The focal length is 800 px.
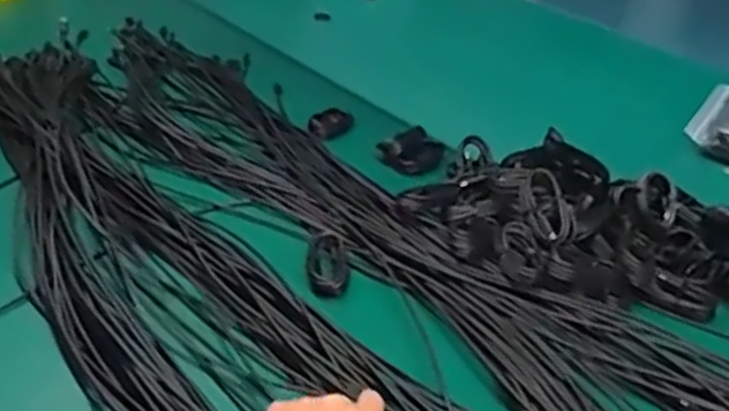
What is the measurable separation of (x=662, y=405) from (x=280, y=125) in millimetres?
546

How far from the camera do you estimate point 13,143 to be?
2.836ft

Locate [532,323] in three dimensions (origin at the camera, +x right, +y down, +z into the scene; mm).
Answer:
(143, 101, 691)

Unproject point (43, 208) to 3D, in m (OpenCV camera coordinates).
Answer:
(-0.304, 0.003, 0.752)

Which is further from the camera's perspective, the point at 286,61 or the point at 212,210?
the point at 286,61

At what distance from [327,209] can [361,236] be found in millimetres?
57

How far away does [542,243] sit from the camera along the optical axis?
764 mm

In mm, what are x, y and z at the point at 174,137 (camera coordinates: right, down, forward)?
(-222, -79, 935)

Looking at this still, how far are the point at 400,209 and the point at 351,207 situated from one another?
0.173 ft

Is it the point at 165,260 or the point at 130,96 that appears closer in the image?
the point at 165,260

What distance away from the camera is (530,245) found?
0.762 m

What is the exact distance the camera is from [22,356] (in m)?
0.674

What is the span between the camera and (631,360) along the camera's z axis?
26.18 inches

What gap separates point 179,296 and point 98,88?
0.458 m

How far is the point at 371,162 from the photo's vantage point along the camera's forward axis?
3.394 ft

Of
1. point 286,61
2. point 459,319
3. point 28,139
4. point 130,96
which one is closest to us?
point 459,319

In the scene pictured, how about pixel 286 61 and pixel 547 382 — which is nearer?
pixel 547 382

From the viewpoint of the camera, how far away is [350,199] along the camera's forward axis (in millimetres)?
866

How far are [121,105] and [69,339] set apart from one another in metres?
0.429

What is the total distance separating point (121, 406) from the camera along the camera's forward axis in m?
0.574

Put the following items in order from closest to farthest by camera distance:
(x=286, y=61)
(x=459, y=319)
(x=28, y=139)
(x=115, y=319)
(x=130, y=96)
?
(x=115, y=319) < (x=459, y=319) < (x=28, y=139) < (x=130, y=96) < (x=286, y=61)

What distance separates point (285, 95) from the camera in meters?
1.144

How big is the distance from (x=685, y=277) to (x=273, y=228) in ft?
1.339
